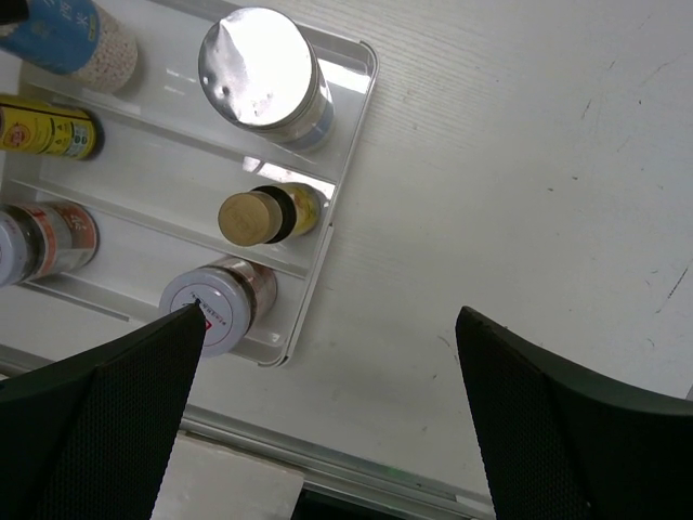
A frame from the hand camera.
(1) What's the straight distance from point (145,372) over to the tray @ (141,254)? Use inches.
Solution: 12.3 inches
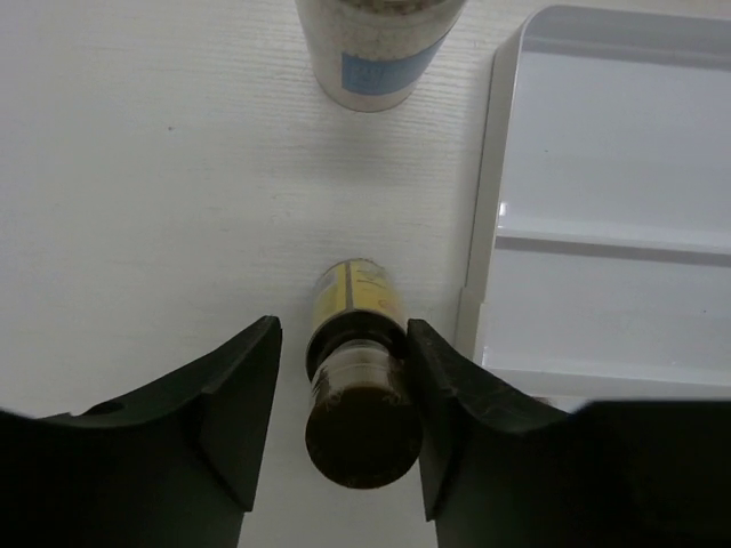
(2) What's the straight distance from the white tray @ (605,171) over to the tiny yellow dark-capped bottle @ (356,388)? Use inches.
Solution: 8.2 inches
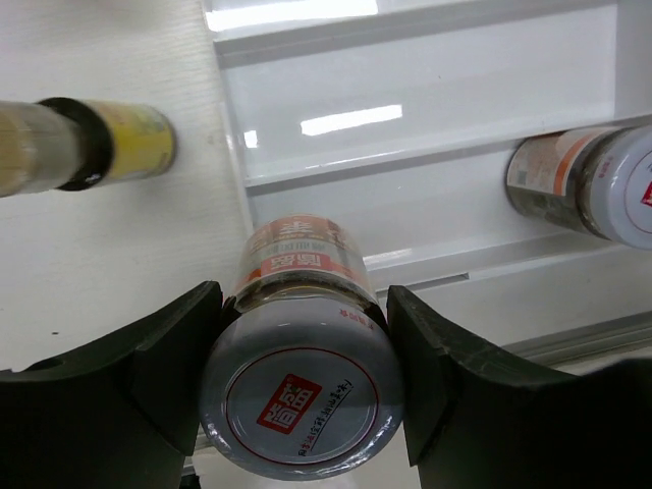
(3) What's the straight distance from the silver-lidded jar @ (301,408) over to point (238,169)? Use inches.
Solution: 6.7 inches
